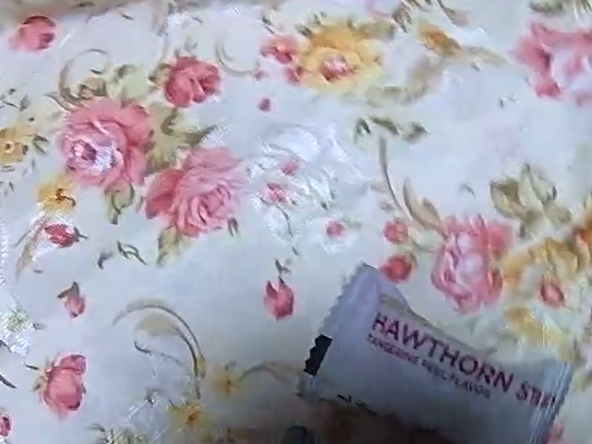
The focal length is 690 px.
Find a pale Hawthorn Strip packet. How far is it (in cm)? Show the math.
Location: (379, 358)
Edges: (322, 325), (553, 417)
Apparent size = sqrt((553 - 322)^2 + (417 - 325)^2) = 249 px
Actual size ≈ 6.3 cm
Distance from the camera = focal length * actual size / apparent size = 690 * 6.3 / 249 = 17.5 cm
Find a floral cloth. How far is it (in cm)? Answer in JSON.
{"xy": [40, 217], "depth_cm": 17.1}
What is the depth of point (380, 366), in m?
0.17
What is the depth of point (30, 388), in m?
0.17
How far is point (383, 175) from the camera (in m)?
0.18
